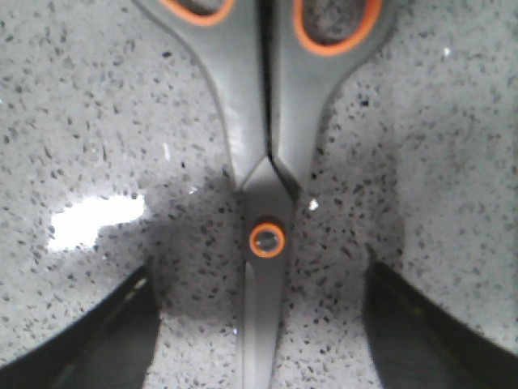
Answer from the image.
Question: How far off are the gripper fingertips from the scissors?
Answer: ~5.5cm

